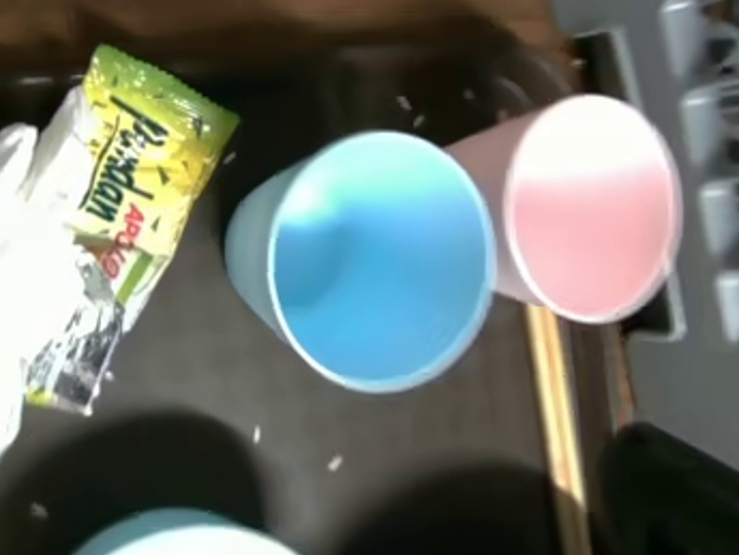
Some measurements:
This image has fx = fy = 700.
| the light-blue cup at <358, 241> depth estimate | 28 cm |
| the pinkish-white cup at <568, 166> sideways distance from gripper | 11 cm to the right |
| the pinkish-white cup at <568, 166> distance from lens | 27 cm |
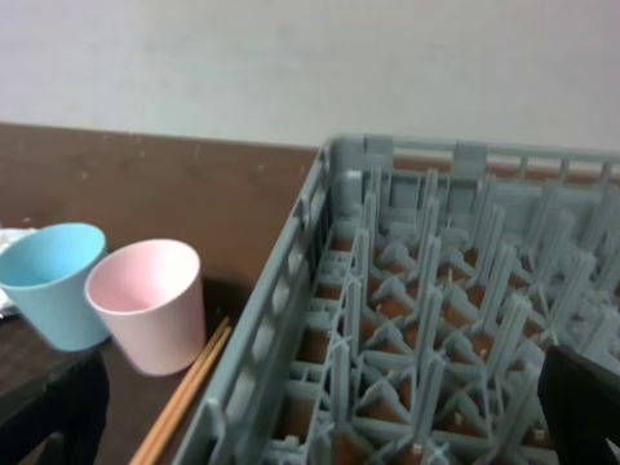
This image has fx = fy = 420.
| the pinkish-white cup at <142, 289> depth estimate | 33 cm |
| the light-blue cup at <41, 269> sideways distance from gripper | 23 cm to the left |
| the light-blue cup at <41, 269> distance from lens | 33 cm |
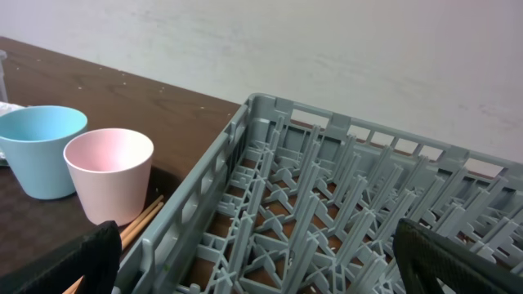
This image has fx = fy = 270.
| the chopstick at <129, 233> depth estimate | 27 cm |
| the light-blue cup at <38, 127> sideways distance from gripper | 24 cm to the left |
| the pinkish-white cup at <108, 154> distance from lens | 29 cm |
